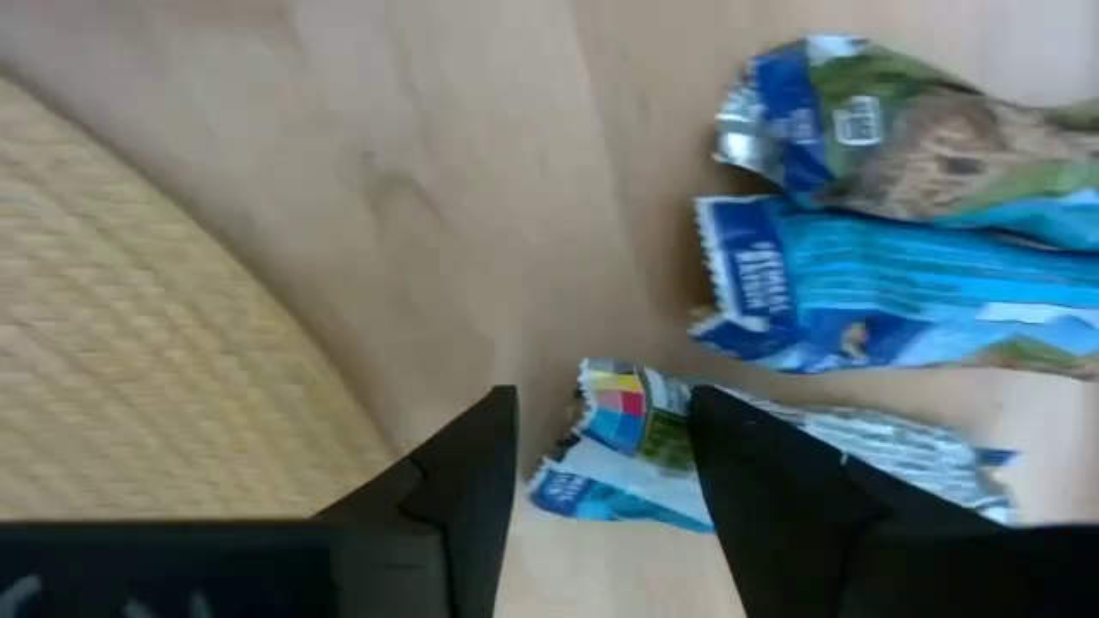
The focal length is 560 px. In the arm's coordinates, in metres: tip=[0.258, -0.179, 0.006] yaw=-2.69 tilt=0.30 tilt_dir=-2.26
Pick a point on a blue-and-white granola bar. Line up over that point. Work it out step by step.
Blue-and-white granola bar: pixel (627, 426)
Spot straight below the gripper: (605, 406)
Error right in the picture ~ 0.001 m
Error up in the picture ~ 0.000 m
Picture right, in the arm's axes = (cos(yaw), sin(yaw)) = (cos(-2.69), sin(-2.69)) = (-0.900, -0.436)
Picture up, in the arm's axes = (-sin(yaw), cos(yaw)) = (0.436, -0.900)
Move = error right * picture right + error up * picture up = 0.001 * (-0.900, -0.436) + 0.000 * (0.436, -0.900) = (-0.001, 0.000) m
New position = tip + move = (0.258, -0.179) + (-0.001, 0.000) = (0.257, -0.179) m
Length of the move = sqrt((-0.001)**2 + 0.000**2) = 0.001 m
Lined up to begin with (within 0.02 m)? 0.001 < 0.02, so yes
